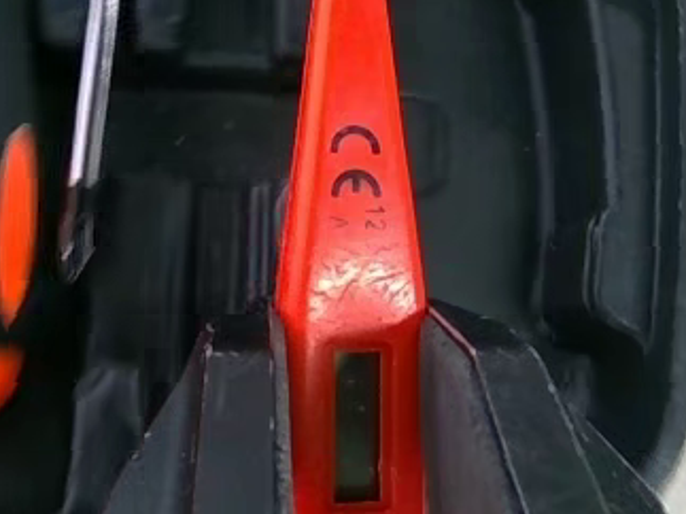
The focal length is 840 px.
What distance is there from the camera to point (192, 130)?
145mm

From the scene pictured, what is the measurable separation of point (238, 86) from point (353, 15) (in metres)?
0.053

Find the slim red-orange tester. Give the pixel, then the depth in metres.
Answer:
(351,302), 0.093 metres

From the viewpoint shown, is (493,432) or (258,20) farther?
(258,20)

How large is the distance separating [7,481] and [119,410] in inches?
0.75

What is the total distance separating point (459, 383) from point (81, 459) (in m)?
0.065

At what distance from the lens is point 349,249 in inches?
3.70

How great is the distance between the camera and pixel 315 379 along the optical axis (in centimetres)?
9.2

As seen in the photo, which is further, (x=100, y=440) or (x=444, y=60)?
(x=444, y=60)

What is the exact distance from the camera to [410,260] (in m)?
0.096

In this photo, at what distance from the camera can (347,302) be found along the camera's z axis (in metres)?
0.093

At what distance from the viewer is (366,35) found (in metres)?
0.099

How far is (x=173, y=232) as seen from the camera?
0.134 m

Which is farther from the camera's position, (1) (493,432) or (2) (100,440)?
(2) (100,440)

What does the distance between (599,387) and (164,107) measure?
0.287 feet

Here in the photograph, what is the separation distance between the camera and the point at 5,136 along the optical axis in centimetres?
12.6

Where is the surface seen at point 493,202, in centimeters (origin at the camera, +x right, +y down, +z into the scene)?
(2.7, -1.0, 15.4)

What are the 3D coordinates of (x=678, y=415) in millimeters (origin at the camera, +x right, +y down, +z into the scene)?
(50, 24, 129)
